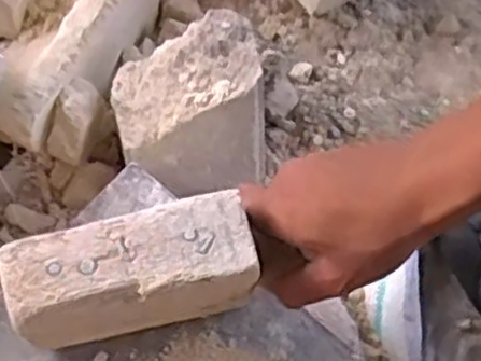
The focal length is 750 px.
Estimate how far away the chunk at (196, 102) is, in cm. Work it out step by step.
Edges: (211, 8), (211, 192)
True size: about 13.7 cm
Size in pixels = 192 - 8 = 184 px
Distance from the camera = focal length * true size / size in pixels = 750 * 13.7 / 184 = 55.8 cm
